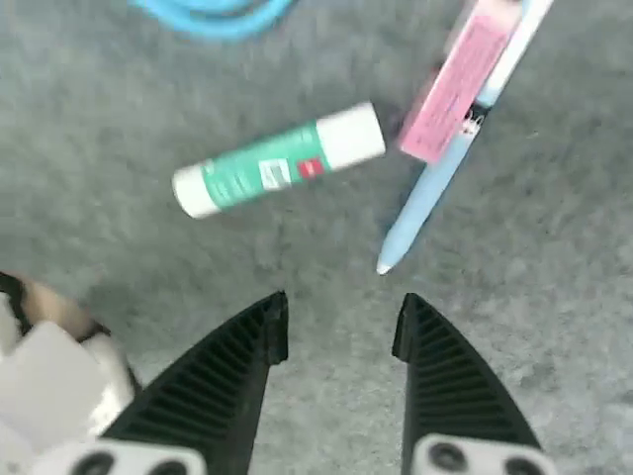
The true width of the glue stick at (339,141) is 1.9 cm.
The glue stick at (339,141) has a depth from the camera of 16.4 cm.
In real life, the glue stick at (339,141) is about 8.2 cm long.
